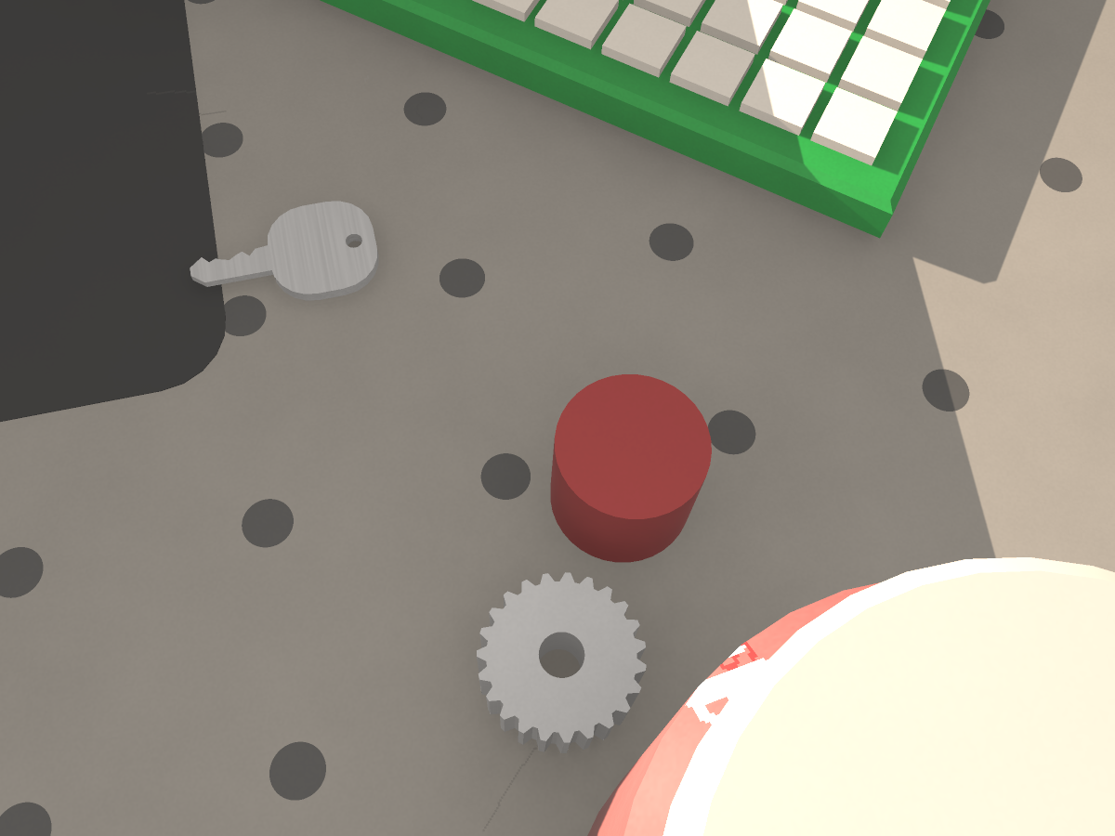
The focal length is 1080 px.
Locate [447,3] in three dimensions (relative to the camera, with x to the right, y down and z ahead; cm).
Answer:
(-2.8, -10.7, 27.9)

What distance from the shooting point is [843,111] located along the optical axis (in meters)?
0.265

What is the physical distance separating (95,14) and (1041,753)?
0.957 feet

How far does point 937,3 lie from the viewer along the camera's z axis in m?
0.283

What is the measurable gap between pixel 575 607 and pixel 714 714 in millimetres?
98

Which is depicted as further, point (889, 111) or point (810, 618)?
point (889, 111)

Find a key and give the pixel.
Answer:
(306, 254)

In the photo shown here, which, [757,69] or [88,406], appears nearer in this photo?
[88,406]

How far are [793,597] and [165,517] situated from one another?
0.136 meters

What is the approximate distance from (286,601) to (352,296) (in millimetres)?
75

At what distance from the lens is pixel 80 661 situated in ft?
0.723

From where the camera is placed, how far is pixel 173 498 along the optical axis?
9.27 inches

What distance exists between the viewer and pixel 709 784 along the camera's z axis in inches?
3.82

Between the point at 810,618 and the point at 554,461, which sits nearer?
the point at 810,618

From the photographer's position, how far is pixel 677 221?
0.887 ft

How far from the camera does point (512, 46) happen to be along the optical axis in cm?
27.4

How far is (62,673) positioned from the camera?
0.219 m

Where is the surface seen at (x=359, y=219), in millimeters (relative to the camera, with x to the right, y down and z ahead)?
(-48, -48, 263)
